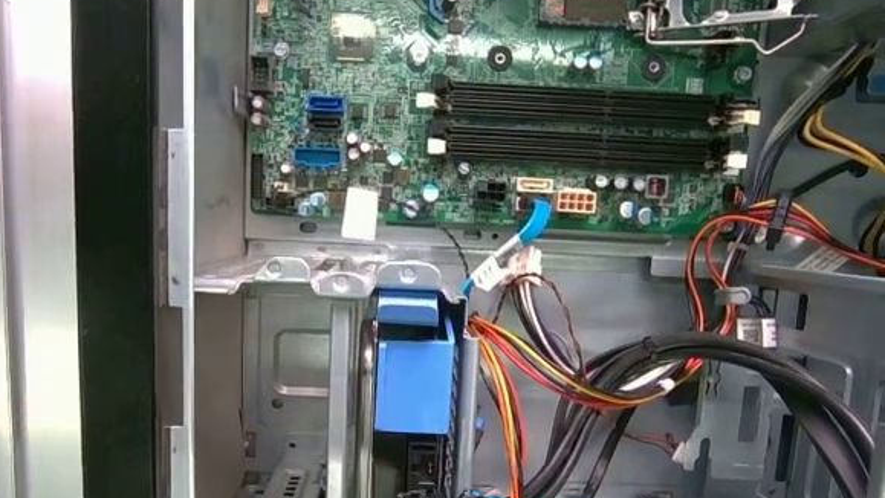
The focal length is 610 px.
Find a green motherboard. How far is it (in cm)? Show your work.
Location: (468, 74)
Opposite edges: (251, 72), (752, 84)
Size in the image = √((752 - 251)² + (84 - 72)²) = 501 px
Actual size ≈ 24.5 cm
Distance from the camera = focal length · actual size / size in the image = 610 · 24.5 / 501 = 29.8 cm
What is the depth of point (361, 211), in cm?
24.9
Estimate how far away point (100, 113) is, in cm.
14.3
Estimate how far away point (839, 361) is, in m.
0.23
